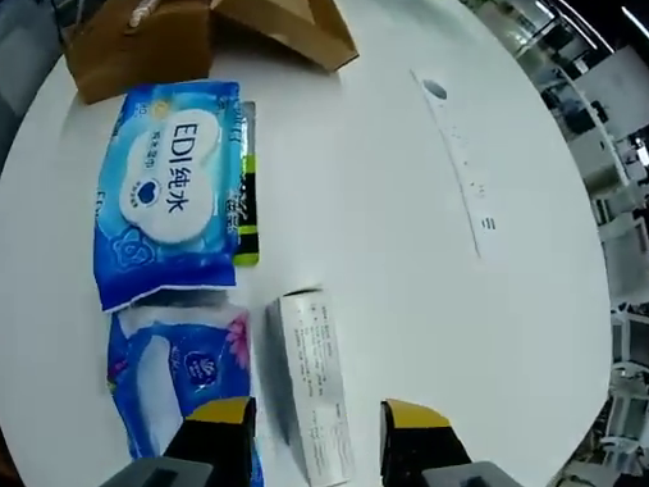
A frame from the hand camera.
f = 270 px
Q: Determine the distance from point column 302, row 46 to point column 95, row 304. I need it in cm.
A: 29.4cm
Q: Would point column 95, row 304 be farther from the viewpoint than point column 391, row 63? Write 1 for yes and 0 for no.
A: 0
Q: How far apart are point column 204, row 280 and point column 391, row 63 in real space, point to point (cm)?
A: 37.3cm
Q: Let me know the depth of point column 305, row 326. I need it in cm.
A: 13.1cm
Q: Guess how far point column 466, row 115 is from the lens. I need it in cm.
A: 33.6cm
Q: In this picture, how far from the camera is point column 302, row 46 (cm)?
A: 21.9cm
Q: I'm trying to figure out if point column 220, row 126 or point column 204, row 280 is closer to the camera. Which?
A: point column 204, row 280
